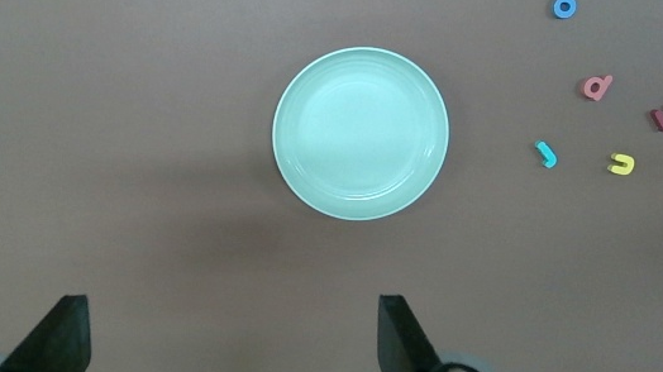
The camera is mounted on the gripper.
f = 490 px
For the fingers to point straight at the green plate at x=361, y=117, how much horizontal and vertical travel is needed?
0.120 m right and 0.029 m up
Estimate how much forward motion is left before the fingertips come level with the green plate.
0.408 m
